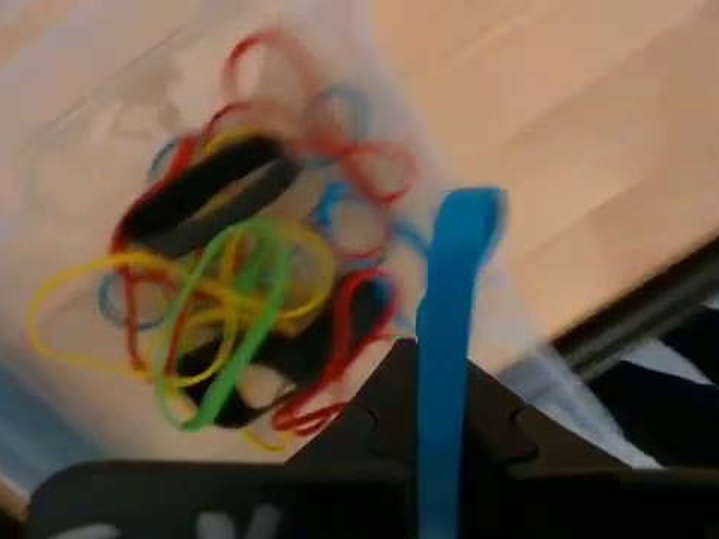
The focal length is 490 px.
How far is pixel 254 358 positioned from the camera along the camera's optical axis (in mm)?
170

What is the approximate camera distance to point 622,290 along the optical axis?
8.71 inches

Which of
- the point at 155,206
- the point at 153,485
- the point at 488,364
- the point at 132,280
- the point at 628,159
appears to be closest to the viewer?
the point at 153,485

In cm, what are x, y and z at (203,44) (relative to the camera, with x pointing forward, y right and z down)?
(16.4, -5.3, -7.6)

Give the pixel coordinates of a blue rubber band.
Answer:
[454, 286]

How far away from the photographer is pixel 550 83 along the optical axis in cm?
18.4

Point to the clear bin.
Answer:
(57, 150)

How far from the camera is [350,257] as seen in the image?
0.194m

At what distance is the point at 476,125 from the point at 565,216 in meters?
0.056

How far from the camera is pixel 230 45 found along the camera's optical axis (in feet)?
0.541

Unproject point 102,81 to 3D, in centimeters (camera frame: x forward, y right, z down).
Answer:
(16.4, -8.7, -6.3)

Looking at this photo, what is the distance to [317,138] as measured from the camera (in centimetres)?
17.8

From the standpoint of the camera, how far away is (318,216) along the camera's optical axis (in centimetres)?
18.7

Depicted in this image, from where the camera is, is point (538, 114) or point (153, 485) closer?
point (153, 485)

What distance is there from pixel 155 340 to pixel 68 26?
0.367 ft

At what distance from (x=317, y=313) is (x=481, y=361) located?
0.088m

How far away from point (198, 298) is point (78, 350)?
6.7 cm

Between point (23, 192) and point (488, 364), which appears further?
point (488, 364)

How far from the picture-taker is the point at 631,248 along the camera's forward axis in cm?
21.4
